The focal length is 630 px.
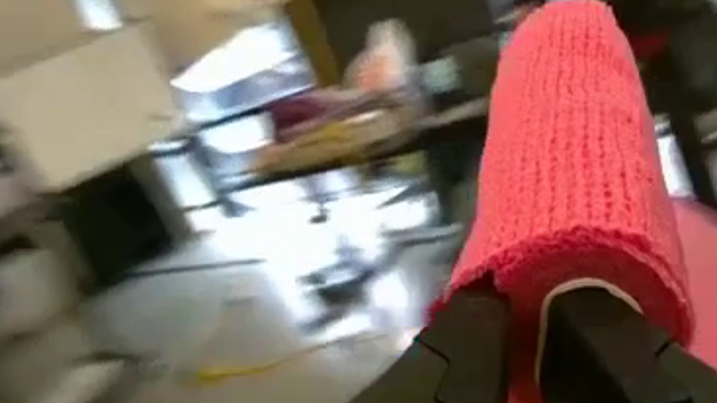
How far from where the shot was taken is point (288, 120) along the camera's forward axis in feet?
10.169

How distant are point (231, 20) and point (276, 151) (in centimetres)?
204.4

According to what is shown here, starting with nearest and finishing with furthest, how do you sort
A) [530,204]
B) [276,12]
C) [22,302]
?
[530,204]
[22,302]
[276,12]

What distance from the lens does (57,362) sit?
386.3 centimetres

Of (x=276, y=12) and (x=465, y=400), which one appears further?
(x=276, y=12)

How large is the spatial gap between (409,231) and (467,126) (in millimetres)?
1724

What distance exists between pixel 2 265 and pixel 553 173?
373.2 cm

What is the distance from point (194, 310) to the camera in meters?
4.373

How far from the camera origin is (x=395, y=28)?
391.3cm

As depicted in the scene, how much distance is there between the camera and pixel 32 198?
3570mm

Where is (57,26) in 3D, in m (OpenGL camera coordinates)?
(-2.058, 1.221, -4.702)

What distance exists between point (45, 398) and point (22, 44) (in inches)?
92.09

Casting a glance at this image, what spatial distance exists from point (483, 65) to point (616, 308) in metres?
2.672

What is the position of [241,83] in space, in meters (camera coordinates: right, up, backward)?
(-0.801, 0.836, -4.603)

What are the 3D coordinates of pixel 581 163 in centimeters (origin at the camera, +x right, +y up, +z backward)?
(3.7, 0.6, -10.0)

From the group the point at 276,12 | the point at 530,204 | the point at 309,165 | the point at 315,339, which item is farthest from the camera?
the point at 276,12

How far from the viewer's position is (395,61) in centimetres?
378.9

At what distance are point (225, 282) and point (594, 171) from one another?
4.669 meters

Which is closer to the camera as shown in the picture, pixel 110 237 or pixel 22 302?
pixel 22 302

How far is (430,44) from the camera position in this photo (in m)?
3.813

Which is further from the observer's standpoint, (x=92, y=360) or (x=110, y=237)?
(x=110, y=237)

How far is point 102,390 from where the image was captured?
3640 millimetres

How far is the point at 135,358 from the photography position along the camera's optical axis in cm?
396.9
